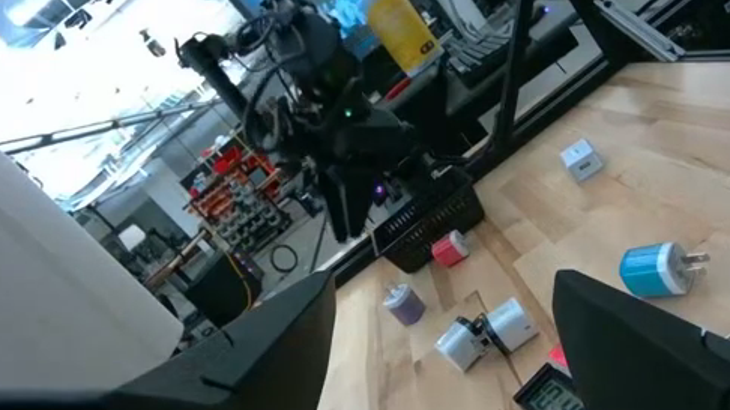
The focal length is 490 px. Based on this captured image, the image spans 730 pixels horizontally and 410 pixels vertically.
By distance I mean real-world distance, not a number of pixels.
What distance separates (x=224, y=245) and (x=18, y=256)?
405.7cm

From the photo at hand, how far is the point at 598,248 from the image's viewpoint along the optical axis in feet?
1.307

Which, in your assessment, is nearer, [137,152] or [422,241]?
[422,241]

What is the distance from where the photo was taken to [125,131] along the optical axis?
3.987 metres

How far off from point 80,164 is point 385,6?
3.671m

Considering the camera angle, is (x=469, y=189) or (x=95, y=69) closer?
(x=469, y=189)

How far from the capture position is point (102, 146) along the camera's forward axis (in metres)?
3.978

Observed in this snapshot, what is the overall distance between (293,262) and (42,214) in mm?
4045

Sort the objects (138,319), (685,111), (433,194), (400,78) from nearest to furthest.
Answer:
(138,319)
(685,111)
(433,194)
(400,78)

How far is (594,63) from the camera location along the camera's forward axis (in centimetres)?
73.3

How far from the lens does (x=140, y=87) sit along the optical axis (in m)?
3.957

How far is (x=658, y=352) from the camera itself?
0.066 meters

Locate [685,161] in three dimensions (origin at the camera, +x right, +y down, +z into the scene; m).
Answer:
(0.285, -0.039, 0.408)

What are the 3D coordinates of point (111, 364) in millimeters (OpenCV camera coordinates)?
(-172, 109, 344)

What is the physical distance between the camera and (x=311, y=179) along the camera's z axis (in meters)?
0.558

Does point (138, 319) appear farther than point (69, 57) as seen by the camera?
No

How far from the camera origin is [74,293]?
346 millimetres

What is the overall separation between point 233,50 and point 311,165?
748 mm

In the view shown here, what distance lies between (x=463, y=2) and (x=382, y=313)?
3922mm

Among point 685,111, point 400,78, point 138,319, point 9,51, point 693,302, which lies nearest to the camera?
point 693,302

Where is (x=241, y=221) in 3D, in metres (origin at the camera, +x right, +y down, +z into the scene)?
(-1.047, 0.140, 4.243)

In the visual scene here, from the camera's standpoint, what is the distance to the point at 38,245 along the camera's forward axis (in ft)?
1.125

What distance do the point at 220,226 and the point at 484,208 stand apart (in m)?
3.841
